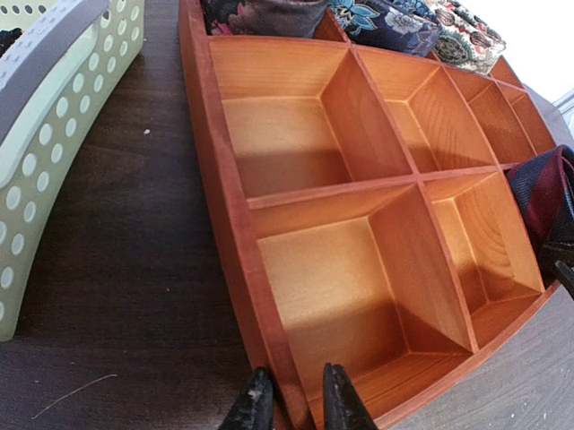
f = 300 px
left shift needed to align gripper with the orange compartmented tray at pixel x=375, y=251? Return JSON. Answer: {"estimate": false}
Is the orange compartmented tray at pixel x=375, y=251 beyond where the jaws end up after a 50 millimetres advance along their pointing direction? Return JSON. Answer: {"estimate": true}
